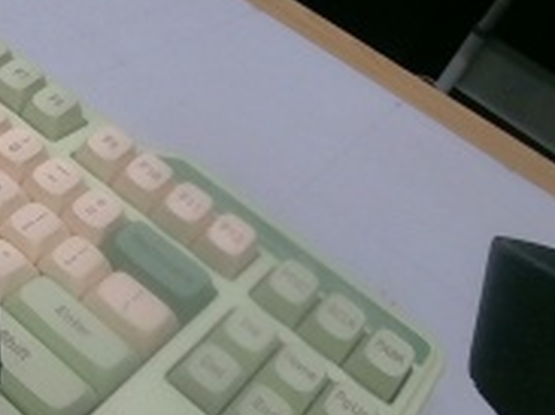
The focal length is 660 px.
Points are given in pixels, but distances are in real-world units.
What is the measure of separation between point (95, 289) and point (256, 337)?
5.1cm

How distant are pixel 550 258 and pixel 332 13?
187.6 centimetres

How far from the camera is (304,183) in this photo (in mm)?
339

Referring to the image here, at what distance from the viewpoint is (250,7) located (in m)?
0.470

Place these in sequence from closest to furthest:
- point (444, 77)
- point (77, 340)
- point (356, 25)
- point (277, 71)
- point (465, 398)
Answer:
point (77, 340) < point (465, 398) < point (277, 71) < point (444, 77) < point (356, 25)

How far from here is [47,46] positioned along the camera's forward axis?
338 millimetres

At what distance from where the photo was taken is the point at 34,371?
0.166 m

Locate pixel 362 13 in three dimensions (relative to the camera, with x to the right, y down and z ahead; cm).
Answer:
(21.4, -50.8, 182.8)

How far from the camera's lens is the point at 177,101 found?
1.143ft

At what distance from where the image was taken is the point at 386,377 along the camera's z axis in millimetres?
210

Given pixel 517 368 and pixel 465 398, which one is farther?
pixel 465 398

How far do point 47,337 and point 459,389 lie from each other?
6.80 inches

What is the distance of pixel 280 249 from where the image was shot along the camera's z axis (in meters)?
0.244

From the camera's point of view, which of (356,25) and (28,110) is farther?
(356,25)

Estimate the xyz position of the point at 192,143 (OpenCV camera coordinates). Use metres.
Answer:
(-0.043, -0.031, 0.325)

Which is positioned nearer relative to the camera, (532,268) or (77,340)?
(532,268)

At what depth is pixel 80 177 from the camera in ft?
0.723

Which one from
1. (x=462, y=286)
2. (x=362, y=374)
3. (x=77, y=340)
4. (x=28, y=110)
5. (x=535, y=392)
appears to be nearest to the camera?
(x=535, y=392)

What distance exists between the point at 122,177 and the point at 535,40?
5.076 feet

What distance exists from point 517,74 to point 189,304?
1583 millimetres

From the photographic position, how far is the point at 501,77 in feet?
5.439

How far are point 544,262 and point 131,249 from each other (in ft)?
0.468

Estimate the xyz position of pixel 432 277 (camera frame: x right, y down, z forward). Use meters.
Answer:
(0.072, 0.034, 0.325)
